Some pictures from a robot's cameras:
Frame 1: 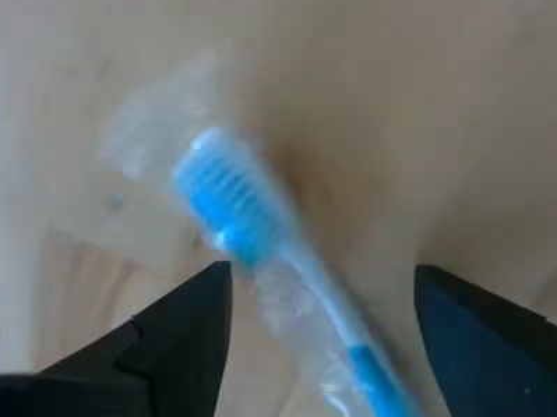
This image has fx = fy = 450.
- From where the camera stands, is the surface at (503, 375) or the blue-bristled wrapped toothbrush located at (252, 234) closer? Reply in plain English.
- Between the surface at (503, 375) and the blue-bristled wrapped toothbrush located at (252, 234), the lens is nearest to the surface at (503, 375).
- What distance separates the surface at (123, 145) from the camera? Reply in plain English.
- From where the picture was taken, the surface at (123, 145) is about 0.117 m away.
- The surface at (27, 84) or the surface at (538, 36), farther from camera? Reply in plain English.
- Of the surface at (27, 84) and the surface at (538, 36), the camera is farther from the surface at (27, 84).
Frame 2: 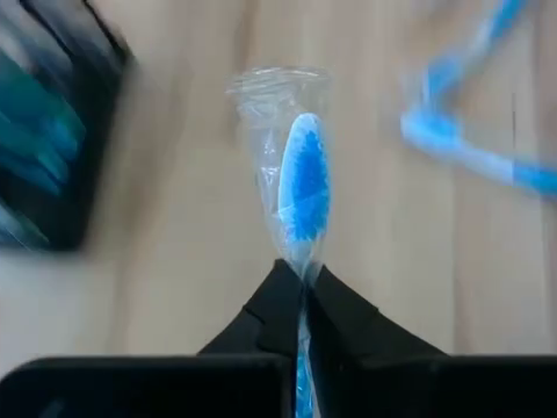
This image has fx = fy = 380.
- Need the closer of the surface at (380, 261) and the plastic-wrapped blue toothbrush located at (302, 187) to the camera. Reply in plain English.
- In the comparison between the surface at (380, 261) and the plastic-wrapped blue toothbrush located at (302, 187), the closer to the camera is the plastic-wrapped blue toothbrush located at (302, 187).
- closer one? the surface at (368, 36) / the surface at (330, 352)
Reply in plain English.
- Depth-wise, of the surface at (368, 36) and the surface at (330, 352), the nearer is the surface at (330, 352).
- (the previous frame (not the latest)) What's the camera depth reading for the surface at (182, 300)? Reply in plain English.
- The camera is separated from the surface at (182, 300) by 0.085 m.
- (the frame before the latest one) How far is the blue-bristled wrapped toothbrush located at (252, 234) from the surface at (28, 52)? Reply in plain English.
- As the crow flies, the blue-bristled wrapped toothbrush located at (252, 234) to the surface at (28, 52) is 0.072 m.
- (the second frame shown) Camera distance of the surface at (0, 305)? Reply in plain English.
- The scene depth at the surface at (0, 305) is 0.232 m.
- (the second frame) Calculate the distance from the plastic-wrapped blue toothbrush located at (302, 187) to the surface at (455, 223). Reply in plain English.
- Taking depth into account, the plastic-wrapped blue toothbrush located at (302, 187) and the surface at (455, 223) are 0.150 m apart.
